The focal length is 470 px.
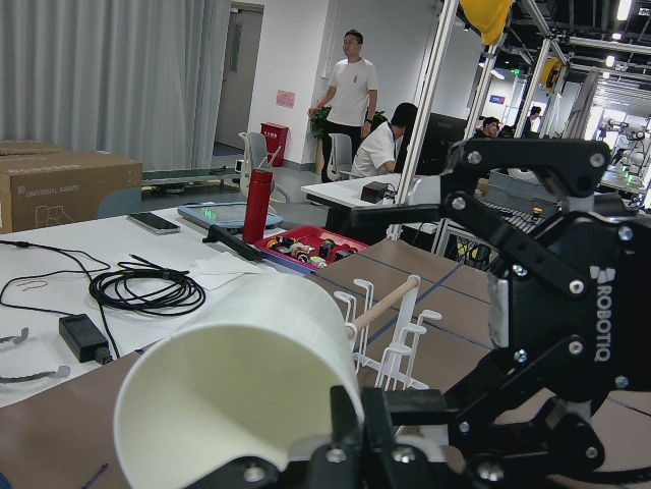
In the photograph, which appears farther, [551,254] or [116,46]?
[116,46]

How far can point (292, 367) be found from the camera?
20.3 centimetres

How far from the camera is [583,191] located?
201 mm

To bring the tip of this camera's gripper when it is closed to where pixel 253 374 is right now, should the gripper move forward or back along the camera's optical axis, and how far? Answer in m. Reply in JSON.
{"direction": "forward", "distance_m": 0.043}

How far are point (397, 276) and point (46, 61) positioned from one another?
3.302 metres

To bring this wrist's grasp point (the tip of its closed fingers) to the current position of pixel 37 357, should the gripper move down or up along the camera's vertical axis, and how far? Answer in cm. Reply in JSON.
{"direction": "down", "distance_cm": 11.9}

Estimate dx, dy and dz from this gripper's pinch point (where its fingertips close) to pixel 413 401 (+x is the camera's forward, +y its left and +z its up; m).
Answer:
(0.059, -0.027, -0.015)

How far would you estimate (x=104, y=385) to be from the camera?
0.613 meters

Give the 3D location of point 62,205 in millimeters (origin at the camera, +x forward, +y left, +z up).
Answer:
(2784, 1568, 243)

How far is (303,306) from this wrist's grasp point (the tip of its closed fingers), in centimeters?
4.3

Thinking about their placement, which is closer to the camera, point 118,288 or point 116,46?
point 118,288

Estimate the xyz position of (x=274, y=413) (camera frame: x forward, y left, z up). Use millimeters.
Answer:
(195, 22, -69)

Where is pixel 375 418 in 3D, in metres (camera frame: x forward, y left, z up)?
(0.135, -0.014, -0.049)

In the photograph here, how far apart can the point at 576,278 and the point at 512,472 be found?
0.118m

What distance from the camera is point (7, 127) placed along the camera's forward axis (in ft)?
10.541

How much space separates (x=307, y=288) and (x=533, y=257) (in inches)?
3.73

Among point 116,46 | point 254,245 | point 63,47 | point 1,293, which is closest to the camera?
point 1,293

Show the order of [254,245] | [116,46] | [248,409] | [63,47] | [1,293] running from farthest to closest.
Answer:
[116,46] > [63,47] > [254,245] > [1,293] > [248,409]

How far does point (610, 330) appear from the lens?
203 millimetres

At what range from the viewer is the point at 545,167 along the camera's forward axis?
0.199 metres

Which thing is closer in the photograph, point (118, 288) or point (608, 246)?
point (608, 246)

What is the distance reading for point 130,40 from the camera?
12.181ft

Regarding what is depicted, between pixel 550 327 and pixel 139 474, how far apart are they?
169 millimetres

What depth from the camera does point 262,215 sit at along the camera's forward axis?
1.413 m

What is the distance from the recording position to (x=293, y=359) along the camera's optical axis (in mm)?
204

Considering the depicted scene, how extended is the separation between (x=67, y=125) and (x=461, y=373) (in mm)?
3691

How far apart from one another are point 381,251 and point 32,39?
313.9 centimetres
